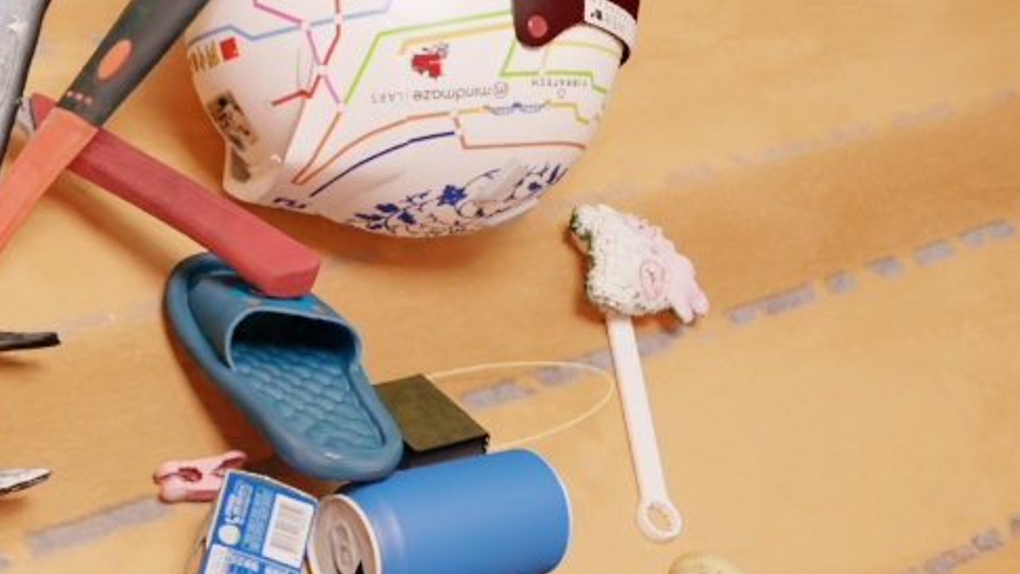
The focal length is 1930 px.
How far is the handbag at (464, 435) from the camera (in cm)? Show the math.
Edges: (388, 414), (598, 370)
True size ≈ 13.4 cm
Size in the image = √((598 − 388)² + (414 − 370)²) = 215 px
Distance = focal length × true size ÷ size in the image = 1930 × 13.4 ÷ 215 = 120.3 cm
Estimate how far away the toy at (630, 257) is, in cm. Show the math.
Edges: (574, 209), (708, 309)
True size ≈ 11.5 cm
Size in the image = √((708 − 574)² + (309 − 209)²) = 167 px
Distance = focal length × true size ÷ size in the image = 1930 × 11.5 ÷ 167 = 132.9 cm
